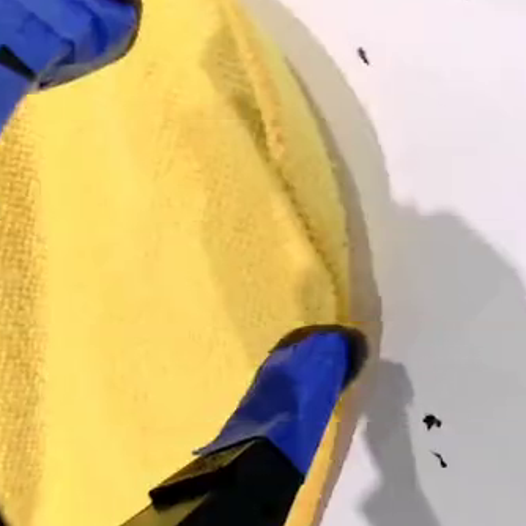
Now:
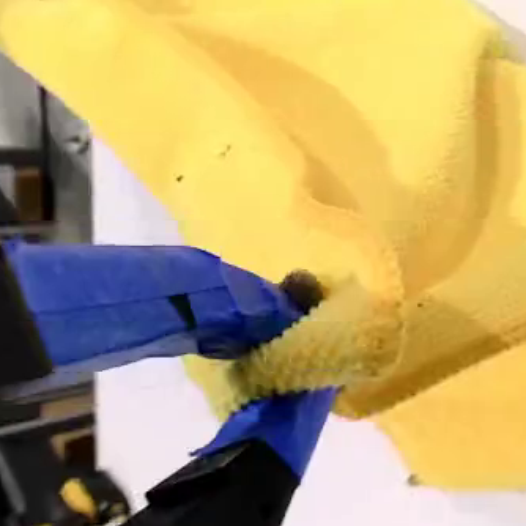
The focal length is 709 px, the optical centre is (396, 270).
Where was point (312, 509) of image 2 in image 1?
out of view
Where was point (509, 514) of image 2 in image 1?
out of view
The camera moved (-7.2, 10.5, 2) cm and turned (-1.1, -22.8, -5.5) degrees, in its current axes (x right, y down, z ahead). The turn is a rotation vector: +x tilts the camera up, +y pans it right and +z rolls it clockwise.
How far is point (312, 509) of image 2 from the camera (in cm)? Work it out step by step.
Same point in image 1: out of view, so can't triangulate
Estimated depth ≈ 39.7 cm
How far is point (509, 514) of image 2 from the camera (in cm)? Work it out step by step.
Same point in image 1: out of view, so can't triangulate
Estimated depth ≈ 27.5 cm
